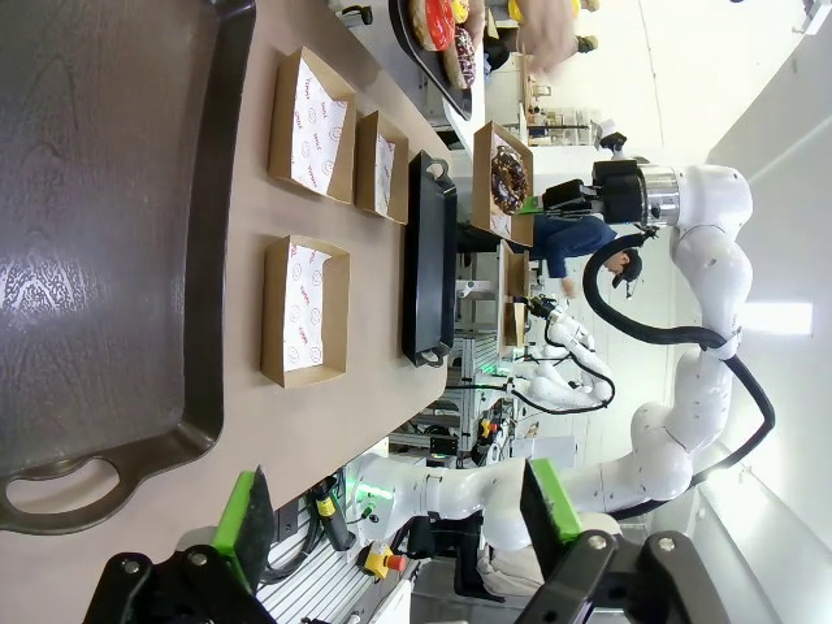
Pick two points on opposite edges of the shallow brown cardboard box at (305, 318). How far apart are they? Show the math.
Actual size: about 15.8 cm
Endpoints: (303, 384), (308, 238)
Size in pixels = sqrt((308 - 303)^2 + (384 - 238)^2) = 146 px
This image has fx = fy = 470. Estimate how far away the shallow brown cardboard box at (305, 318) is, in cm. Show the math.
Depth = focal length * actual size / size in pixels = 470 * 15.8 / 146 = 50.9 cm
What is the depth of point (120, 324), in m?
0.27
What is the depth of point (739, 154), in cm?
278.6
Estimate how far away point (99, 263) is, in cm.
24.8
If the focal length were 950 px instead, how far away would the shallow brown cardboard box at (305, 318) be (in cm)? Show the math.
Depth = focal length * actual size / size in pixels = 950 * 15.8 / 146 = 102.8 cm
